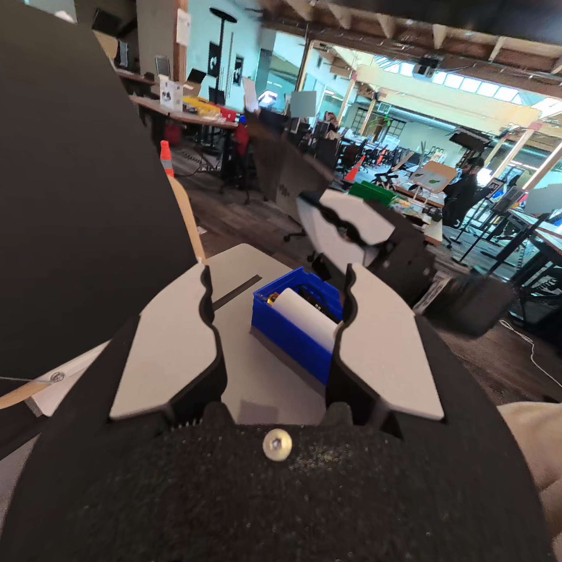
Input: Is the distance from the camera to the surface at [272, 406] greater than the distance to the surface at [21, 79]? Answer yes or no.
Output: yes
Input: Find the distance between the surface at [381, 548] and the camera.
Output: 0.04 m
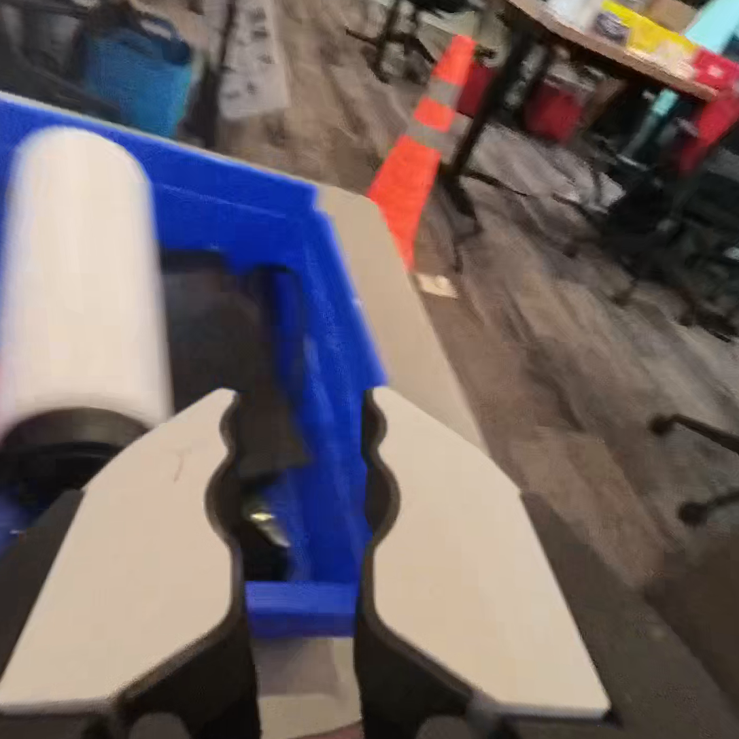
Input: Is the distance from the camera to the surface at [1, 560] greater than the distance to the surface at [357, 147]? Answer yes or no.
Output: no
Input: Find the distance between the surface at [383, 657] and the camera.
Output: 0.07 m
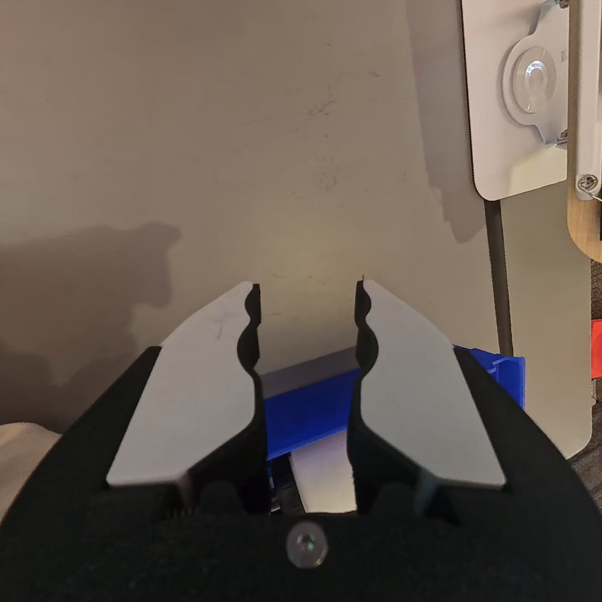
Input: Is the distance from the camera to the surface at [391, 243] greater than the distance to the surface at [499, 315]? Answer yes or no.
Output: no
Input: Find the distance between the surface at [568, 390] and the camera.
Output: 0.51 m
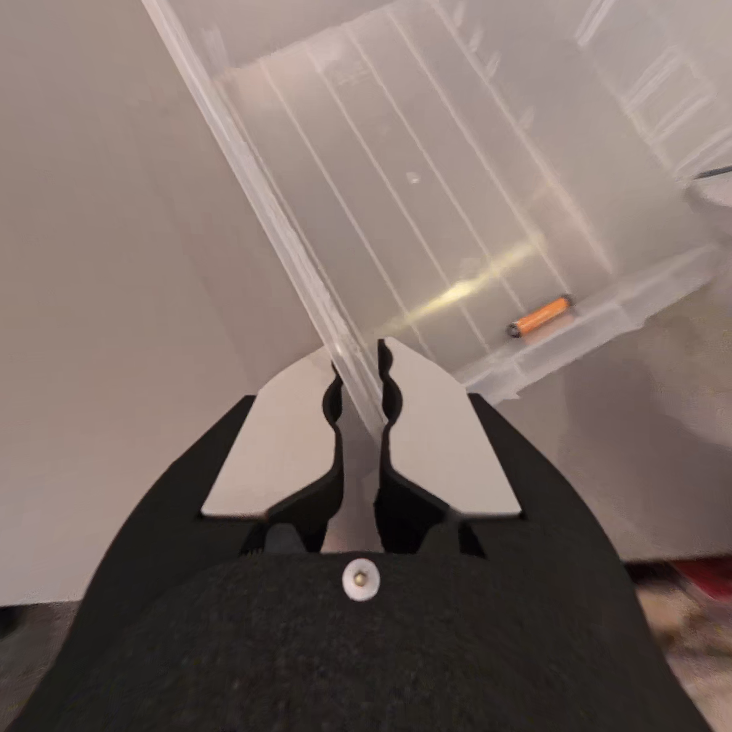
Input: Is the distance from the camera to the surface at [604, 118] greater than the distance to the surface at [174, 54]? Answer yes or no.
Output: yes
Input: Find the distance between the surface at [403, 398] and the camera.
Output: 0.09 m
